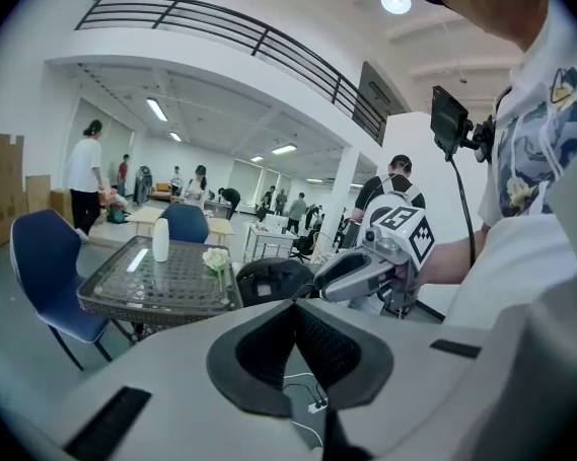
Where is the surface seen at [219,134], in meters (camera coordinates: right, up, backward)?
(-2.281, 3.155, -4.291)

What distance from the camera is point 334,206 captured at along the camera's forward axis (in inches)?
111.28

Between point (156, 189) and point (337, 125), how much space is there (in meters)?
6.835

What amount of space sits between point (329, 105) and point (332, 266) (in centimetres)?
285.0

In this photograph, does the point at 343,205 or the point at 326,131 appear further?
the point at 343,205

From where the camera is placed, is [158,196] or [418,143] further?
[158,196]

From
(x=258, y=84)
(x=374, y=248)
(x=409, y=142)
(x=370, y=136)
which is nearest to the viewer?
(x=374, y=248)

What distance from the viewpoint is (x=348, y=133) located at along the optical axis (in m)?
2.393

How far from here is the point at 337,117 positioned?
2188mm

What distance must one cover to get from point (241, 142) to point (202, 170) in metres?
2.852

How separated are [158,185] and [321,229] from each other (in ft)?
21.550

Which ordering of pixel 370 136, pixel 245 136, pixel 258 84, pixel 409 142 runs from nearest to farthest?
pixel 258 84, pixel 409 142, pixel 370 136, pixel 245 136

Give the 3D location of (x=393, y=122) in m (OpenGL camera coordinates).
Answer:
(2.467, 2.532, -2.683)

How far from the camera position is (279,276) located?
1045 millimetres

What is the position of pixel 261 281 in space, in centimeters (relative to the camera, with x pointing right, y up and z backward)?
(-18.7, -34.8, -101.7)

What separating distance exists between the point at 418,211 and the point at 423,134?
379.8 cm

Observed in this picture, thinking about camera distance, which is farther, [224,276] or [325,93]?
[325,93]

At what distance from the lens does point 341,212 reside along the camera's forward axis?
286.8 centimetres

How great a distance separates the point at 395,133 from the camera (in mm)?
2659

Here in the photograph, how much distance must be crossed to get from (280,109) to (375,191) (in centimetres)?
218.6

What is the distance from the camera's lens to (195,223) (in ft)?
4.051

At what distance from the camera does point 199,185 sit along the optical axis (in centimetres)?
245.0

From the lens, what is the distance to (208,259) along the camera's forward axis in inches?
28.79
